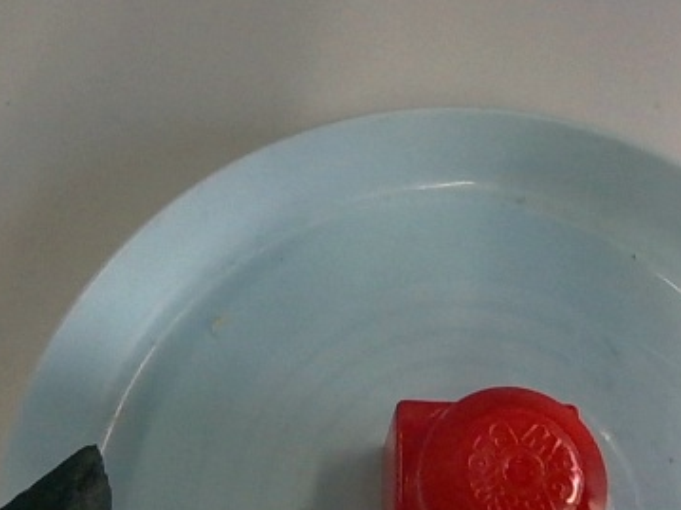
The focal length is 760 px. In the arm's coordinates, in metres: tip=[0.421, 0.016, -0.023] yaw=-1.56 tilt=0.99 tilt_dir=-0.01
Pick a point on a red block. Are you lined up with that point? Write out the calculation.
Red block: pixel (496, 493)
Where the gripper would land if it went straight down: (416, 486)
Error right in the image ~ 0.011 m
Error up in the image ~ -0.002 m
Image right, in the arm's axes = (cos(yaw), sin(yaw)) = (cos(-1.56), sin(-1.56)) = (0.011, -1.000)
Image up, in the arm's axes = (-sin(yaw), cos(yaw)) = (1.000, 0.011)
Move = error right * image right + error up * image up = 0.011 * (0.011, -1.000) + (-0.002) * (1.000, 0.011) = (-0.002, -0.011) m
Goal = tip + move = (0.421, 0.016) + (-0.002, -0.011) = (0.419, 0.005) m
Length of the move = sqrt((-0.002)**2 + (-0.011)**2) = 0.011 m
Lined up (within 0.02 m)? 0.011 < 0.02, so yes
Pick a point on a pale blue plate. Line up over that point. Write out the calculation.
Pale blue plate: pixel (213, 327)
Where the gripper would land if it went straight down: (416, 486)
Error right in the image ~ -0.040 m
Error up in the image ~ 0.044 m
Image right, in the arm's axes = (cos(yaw), sin(yaw)) = (cos(-1.56), sin(-1.56)) = (0.011, -1.000)
Image up, in the arm's axes = (-sin(yaw), cos(yaw)) = (1.000, 0.011)
Move = error right * image right + error up * image up = -0.040 * (0.011, -1.000) + 0.044 * (1.000, 0.011) = (0.044, 0.040) m
Goal = tip + move = (0.421, 0.016) + (0.044, 0.040) = (0.465, 0.056) m
Length of the move = sqrt(0.044**2 + 0.040**2) = 0.059 m
Lined up before moving (within 0.02 m)? 0.059 >= 0.02, so no
